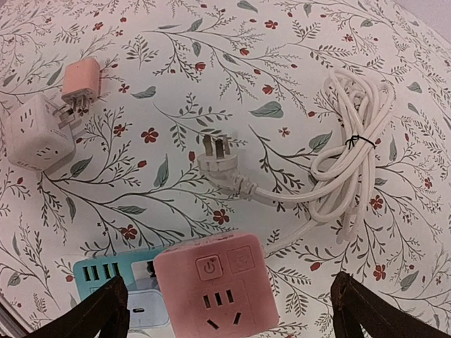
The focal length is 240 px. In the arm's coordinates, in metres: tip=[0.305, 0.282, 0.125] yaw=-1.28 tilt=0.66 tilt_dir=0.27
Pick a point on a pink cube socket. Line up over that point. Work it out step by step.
Pink cube socket: pixel (215, 285)
Where the gripper would land: (228, 278)
Error right in the image ≈ -0.007 m
Error up in the image ≈ -0.004 m
Image right, in the arm's axes = (cos(yaw), sin(yaw)) = (cos(-1.28), sin(-1.28)) = (0.287, -0.958)
Image up, in the arm's axes = (-sin(yaw), cos(yaw)) = (0.958, 0.287)
Move = error right × image right + error up × image up = -0.007 × (0.287, -0.958) + (-0.004) × (0.958, 0.287) = (-0.006, 0.006) m
New position = tip + move = (0.305, 0.282) + (-0.006, 0.006) = (0.299, 0.288) m
Distance to move = √((-0.006)² + 0.006²) = 0.008 m
Lined up before the move (within 0.02 m)? 0.008 < 0.02, so yes
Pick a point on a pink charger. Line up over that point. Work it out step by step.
Pink charger: pixel (81, 77)
Where the gripper would land: (228, 278)
Error right in the image ≈ -0.153 m
Error up in the image ≈ 0.176 m
Image right, in the arm's axes = (cos(yaw), sin(yaw)) = (cos(-1.28), sin(-1.28)) = (0.287, -0.958)
Image up, in the arm's axes = (-sin(yaw), cos(yaw)) = (0.958, 0.287)
Move = error right × image right + error up × image up = -0.153 × (0.287, -0.958) + 0.176 × (0.958, 0.287) = (0.125, 0.197) m
New position = tip + move = (0.305, 0.282) + (0.125, 0.197) = (0.430, 0.479) m
Distance to move = √(0.125² + 0.197²) = 0.233 m
Lined up before the move (within 0.02 m)? 0.233 ≥ 0.02, so no
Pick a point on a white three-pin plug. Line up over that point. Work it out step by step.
White three-pin plug: pixel (222, 168)
Where the gripper would land: (228, 278)
Error right in the image ≈ -0.002 m
Error up in the image ≈ 0.073 m
Image right, in the arm's axes = (cos(yaw), sin(yaw)) = (cos(-1.28), sin(-1.28)) = (0.287, -0.958)
Image up, in the arm's axes = (-sin(yaw), cos(yaw)) = (0.958, 0.287)
Move = error right × image right + error up × image up = -0.002 × (0.287, -0.958) + 0.073 × (0.958, 0.287) = (0.069, 0.023) m
New position = tip + move = (0.305, 0.282) + (0.069, 0.023) = (0.374, 0.305) m
Distance to move = √(0.069² + 0.023²) = 0.073 m
Lined up before the move (within 0.02 m)? 0.073 ≥ 0.02, so no
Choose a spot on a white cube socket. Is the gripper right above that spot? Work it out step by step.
White cube socket: pixel (35, 133)
Where the gripper would land: (228, 278)
Error right in the image ≈ -0.171 m
Error up in the image ≈ 0.102 m
Image right, in the arm's axes = (cos(yaw), sin(yaw)) = (cos(-1.28), sin(-1.28)) = (0.287, -0.958)
Image up, in the arm's axes = (-sin(yaw), cos(yaw)) = (0.958, 0.287)
Move = error right × image right + error up × image up = -0.171 × (0.287, -0.958) + 0.102 × (0.958, 0.287) = (0.049, 0.193) m
New position = tip + move = (0.305, 0.282) + (0.049, 0.193) = (0.354, 0.475) m
Distance to move = √(0.049² + 0.193²) = 0.199 m
Lined up (within 0.02 m)? 0.199 ≥ 0.02, so no
